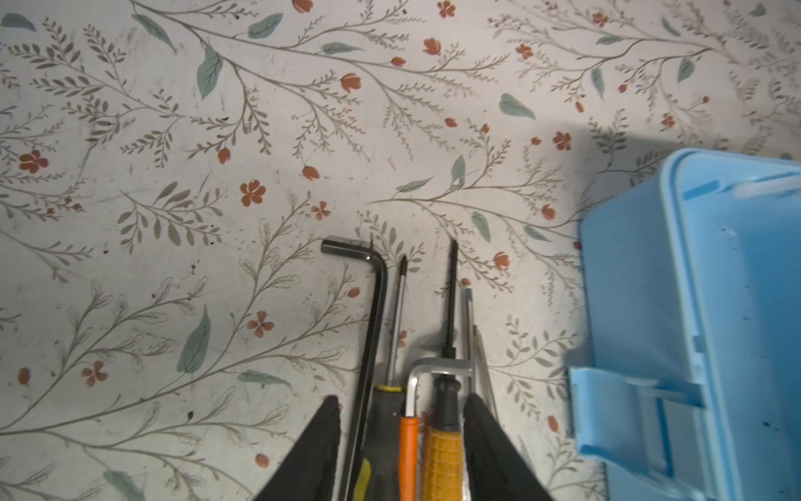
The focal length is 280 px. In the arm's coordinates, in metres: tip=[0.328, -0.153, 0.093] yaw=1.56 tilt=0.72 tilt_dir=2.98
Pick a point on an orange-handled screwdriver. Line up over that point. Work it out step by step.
Orange-handled screwdriver: pixel (442, 456)
Going straight down, the gripper lands at: (381, 375)
Offset right in the picture ~ 0.031 m
Offset up in the picture ~ -0.037 m
Picture right, in the arm's axes = (cos(yaw), sin(yaw)) = (cos(1.56), sin(1.56)) = (0.011, 1.000)
Picture up, in the arm's axes = (-sin(yaw), cos(yaw)) = (-1.000, 0.011)
Move = offset right * picture right + offset up * picture up = 0.031 * (0.011, 1.000) + (-0.037) * (-1.000, 0.011) = (0.037, 0.031) m
New position = tip + move = (0.328, -0.153) + (0.037, 0.031) = (0.365, -0.122) m
Length of the move = sqrt(0.037**2 + 0.031**2) = 0.048 m
Lined up already (within 0.02 m)? 0.048 >= 0.02, so no
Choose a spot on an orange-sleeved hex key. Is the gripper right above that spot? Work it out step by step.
Orange-sleeved hex key: pixel (409, 451)
Going straight down, the gripper lands at: (381, 375)
Offset right in the picture ~ 0.014 m
Offset up in the picture ~ -0.036 m
Picture right, in the arm's axes = (cos(yaw), sin(yaw)) = (cos(1.56), sin(1.56)) = (0.011, 1.000)
Picture up, in the arm's axes = (-sin(yaw), cos(yaw)) = (-1.000, 0.011)
Move = offset right * picture right + offset up * picture up = 0.014 * (0.011, 1.000) + (-0.036) * (-1.000, 0.011) = (0.036, 0.014) m
New position = tip + move = (0.328, -0.153) + (0.036, 0.014) = (0.364, -0.139) m
Length of the move = sqrt(0.036**2 + 0.014**2) = 0.039 m
Lined up (within 0.02 m)? 0.039 >= 0.02, so no
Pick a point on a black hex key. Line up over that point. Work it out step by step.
Black hex key: pixel (377, 294)
Going straight down, the gripper lands at: (381, 375)
Offset right in the picture ~ -0.003 m
Offset up in the picture ~ 0.045 m
Picture right, in the arm's axes = (cos(yaw), sin(yaw)) = (cos(1.56), sin(1.56)) = (0.011, 1.000)
Picture up, in the arm's axes = (-sin(yaw), cos(yaw)) = (-1.000, 0.011)
Move = offset right * picture right + offset up * picture up = -0.003 * (0.011, 1.000) + 0.045 * (-1.000, 0.011) = (-0.045, -0.003) m
New position = tip + move = (0.328, -0.153) + (-0.045, -0.003) = (0.283, -0.156) m
Length of the move = sqrt((-0.045)**2 + (-0.003)**2) = 0.045 m
Lined up already (within 0.02 m)? 0.045 >= 0.02, so no
